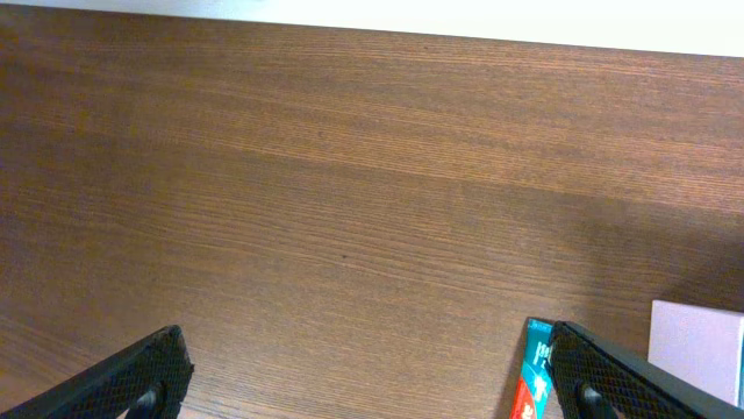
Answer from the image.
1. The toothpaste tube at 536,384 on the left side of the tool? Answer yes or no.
No.
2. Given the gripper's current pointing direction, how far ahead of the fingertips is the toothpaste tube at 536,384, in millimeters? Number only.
154
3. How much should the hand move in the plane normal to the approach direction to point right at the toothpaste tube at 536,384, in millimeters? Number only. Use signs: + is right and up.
[141, -205]
